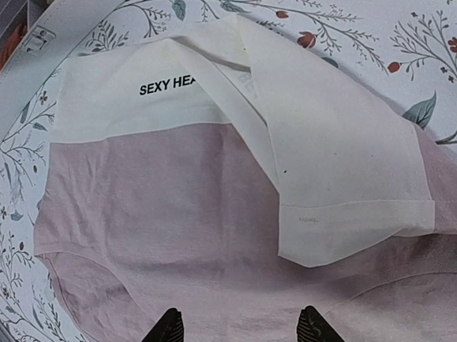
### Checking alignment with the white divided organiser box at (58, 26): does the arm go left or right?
Left

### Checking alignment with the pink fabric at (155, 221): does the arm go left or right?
Left

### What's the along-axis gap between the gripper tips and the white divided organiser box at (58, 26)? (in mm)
141 mm

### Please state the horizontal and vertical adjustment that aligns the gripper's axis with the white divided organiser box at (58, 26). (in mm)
Left: 149 mm, up: 135 mm

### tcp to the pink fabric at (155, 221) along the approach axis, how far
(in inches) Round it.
3 in

